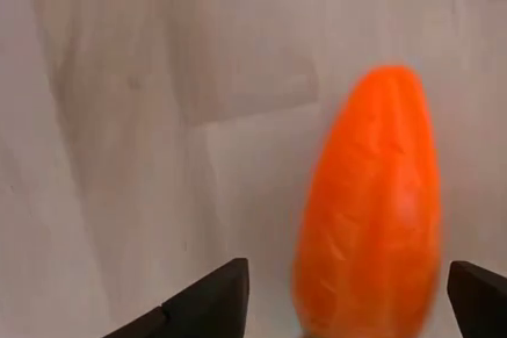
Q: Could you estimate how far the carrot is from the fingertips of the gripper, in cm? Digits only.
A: 2.0
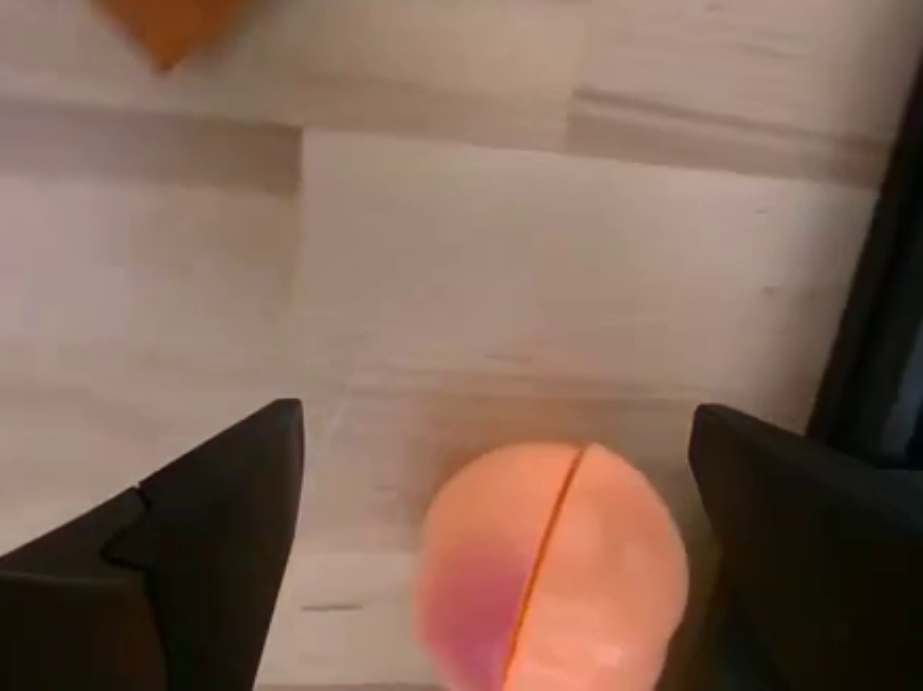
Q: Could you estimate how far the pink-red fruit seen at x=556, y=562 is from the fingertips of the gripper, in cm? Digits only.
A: 3.7
